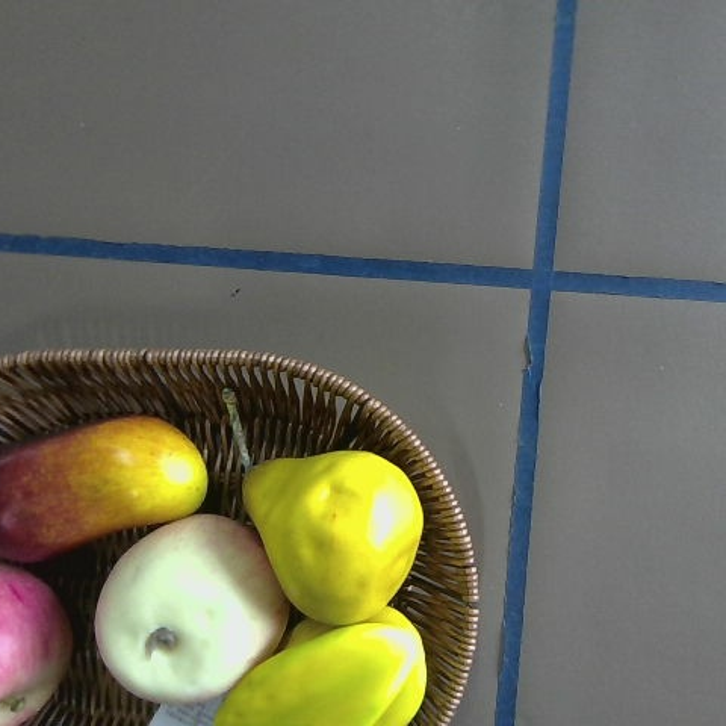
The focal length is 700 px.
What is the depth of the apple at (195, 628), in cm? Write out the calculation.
True size ≈ 7.6 cm
Edges: (148, 534), (226, 690)
Size in the image = √((226 - 148)² + (690 - 534)²) = 174 px
Depth = focal length × true size / size in the image = 700 × 7.6 / 174 = 30.6 cm
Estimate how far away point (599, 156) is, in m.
0.35
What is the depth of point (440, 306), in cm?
36.3
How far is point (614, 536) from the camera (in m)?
0.36
